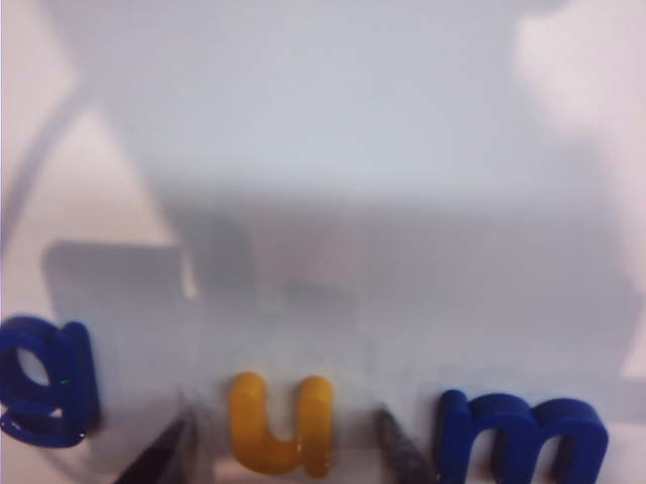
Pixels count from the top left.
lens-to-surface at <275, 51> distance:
7.4 cm
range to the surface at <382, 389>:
9.7 cm
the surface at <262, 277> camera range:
9.0 cm
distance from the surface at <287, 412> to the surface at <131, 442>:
3.9 cm
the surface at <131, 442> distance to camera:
10.9 cm
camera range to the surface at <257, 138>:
8.0 cm
